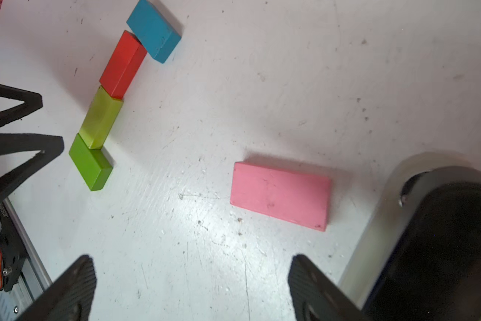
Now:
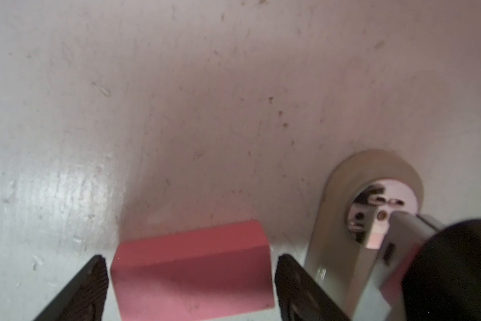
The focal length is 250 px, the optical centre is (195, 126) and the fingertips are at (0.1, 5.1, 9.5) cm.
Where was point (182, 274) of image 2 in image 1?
[270, 180]
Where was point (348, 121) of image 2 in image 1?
[422, 128]
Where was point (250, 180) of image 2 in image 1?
[332, 149]
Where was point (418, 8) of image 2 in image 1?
out of view
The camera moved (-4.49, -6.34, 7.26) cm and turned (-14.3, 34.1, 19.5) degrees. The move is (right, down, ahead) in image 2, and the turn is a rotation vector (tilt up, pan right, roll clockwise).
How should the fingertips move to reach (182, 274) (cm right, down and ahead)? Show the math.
Same point in image 1: (270, 180)
Lens distortion: small
Corrected for the turn = (270, 180) rotated by (14.3, -34.1, -19.5) degrees = (122, 114)
Disparity in y = 114 - 274 = -160 px
Pixels from centre = 114 - 126 = -12 px
Depth = (focal length * move down - pixels from centre * move ahead) / disparity = (250 * (-6.34) - (-12) * 7.26) / (-160) = (-1585 - (-87.12)) / (-160) = -1497.88 / (-160) = 9.4 cm
Right of the camera ≈ -0.5 cm
Down from the camera ≈ 5.3 cm
Offset = (right, down, depth) - fingertips = (-0.5, 5.3, 9.4) - (0.1, 5.1, 9.5) = (-0.6, 0.2, -0.1) cm
Between the fingers? yes
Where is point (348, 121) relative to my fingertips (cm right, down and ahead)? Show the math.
Same point in image 1: (422, 128)
Lens distortion: small
Corrected for the turn = (422, 128) rotated by (14.3, -34.1, -19.5) degrees = (219, 33)
Disparity in x = 219 - 348 = -129 px
Pixels from centre = 219 - 195 = 24 px
Depth = (focal length * move right - pixels from centre * move ahead) / disparity = (250 * (-4.49) - 24 * 7.26) / (-129) = (-1122.5 - 174.24) / (-129) = -1296.74 / (-129) = 10.1 cm
Right of the camera = (x - centre x) * depth / focal length = (348 - 195) * 10.1 / 250 = 6.2 cm
Down from the camera = (y - centre y) * depth / focal length = (121 - 126) * 10.1 / 250 = -0.2 cm
Offset = (right, down, depth) - fingertips = (6.2, -0.2, 10.1) - (0.1, 5.1, 9.5) = (6.1, -5.3, 0.6) cm
Between the fingers? no
